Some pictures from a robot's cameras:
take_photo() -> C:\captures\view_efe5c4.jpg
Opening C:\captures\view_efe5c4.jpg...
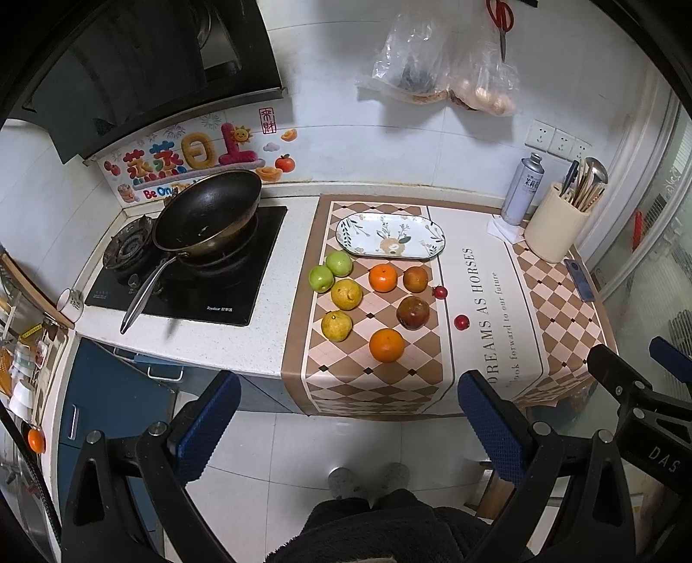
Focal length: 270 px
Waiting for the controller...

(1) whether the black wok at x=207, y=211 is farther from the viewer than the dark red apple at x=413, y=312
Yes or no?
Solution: Yes.
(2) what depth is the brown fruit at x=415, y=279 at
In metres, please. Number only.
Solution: 0.548
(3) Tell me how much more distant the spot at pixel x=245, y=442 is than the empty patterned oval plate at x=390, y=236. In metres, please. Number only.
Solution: 0.389
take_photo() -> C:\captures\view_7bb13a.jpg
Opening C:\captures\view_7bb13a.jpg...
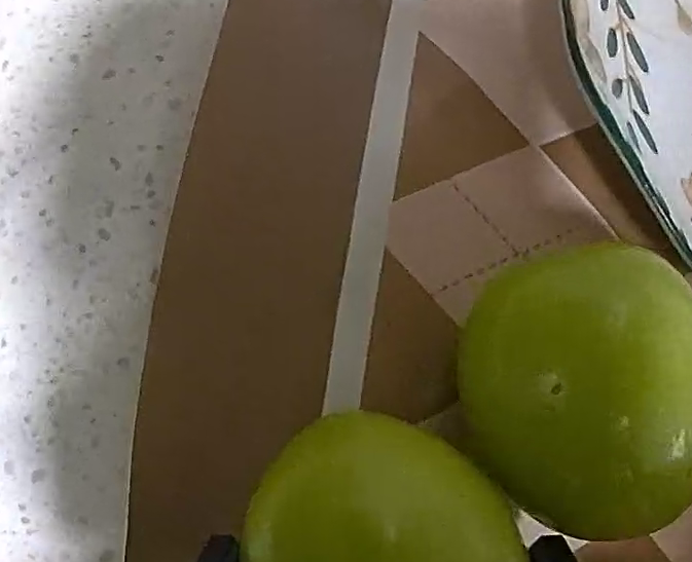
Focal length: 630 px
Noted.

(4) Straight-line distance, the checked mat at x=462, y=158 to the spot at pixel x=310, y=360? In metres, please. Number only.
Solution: 0.061
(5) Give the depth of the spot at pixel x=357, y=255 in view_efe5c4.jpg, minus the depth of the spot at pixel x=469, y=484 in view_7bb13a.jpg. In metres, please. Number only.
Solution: 0.517
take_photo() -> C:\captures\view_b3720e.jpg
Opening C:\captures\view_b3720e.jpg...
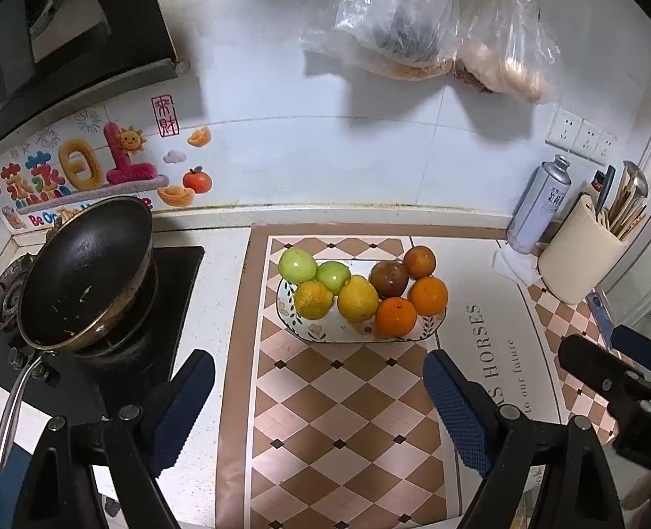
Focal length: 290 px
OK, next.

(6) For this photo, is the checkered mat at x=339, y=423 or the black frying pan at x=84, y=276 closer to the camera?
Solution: checkered mat
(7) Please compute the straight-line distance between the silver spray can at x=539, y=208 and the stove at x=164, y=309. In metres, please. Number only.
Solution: 0.762
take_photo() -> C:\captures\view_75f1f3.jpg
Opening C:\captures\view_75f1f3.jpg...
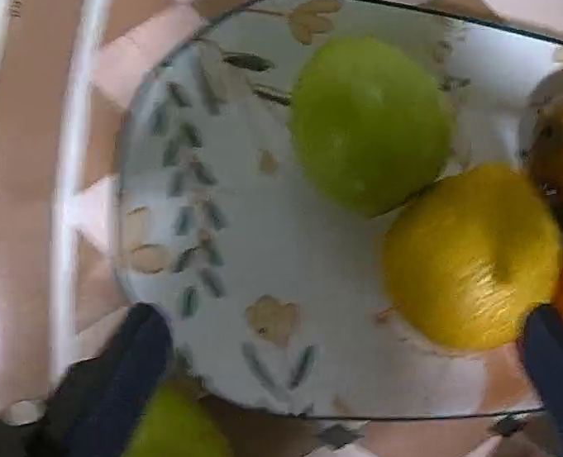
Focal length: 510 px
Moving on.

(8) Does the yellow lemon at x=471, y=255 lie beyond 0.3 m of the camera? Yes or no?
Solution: No.
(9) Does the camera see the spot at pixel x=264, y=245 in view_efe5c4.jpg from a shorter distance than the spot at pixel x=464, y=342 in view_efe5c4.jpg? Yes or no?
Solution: No.
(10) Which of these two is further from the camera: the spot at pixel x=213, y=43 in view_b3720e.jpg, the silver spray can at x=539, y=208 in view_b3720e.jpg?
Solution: silver spray can at x=539, y=208 in view_b3720e.jpg
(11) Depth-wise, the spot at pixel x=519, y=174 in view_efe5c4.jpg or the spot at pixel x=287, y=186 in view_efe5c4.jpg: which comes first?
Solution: spot at pixel x=519, y=174 in view_efe5c4.jpg
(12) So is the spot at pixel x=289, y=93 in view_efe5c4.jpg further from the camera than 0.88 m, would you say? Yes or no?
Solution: No.
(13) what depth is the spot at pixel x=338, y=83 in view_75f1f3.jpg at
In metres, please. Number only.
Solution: 0.150
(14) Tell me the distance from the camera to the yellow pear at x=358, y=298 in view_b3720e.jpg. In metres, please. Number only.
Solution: 0.411
